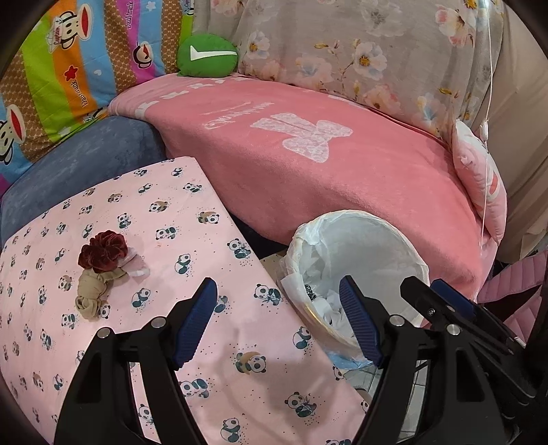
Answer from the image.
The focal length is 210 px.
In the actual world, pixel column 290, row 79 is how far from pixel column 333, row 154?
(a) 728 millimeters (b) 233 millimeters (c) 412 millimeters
(a)
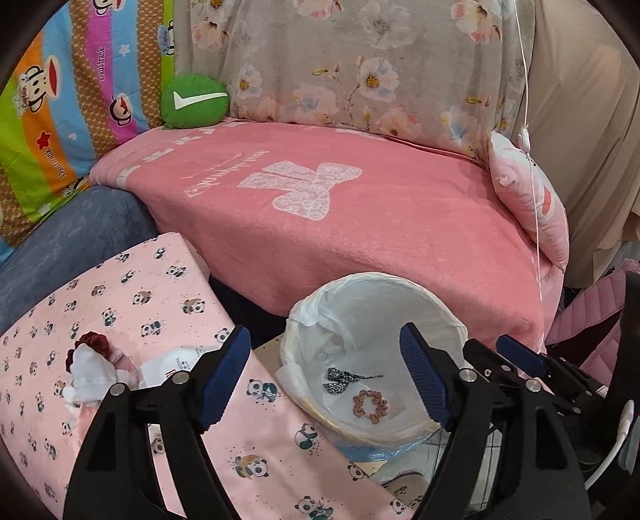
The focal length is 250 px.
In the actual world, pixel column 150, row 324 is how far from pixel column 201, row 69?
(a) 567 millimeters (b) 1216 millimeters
(b)
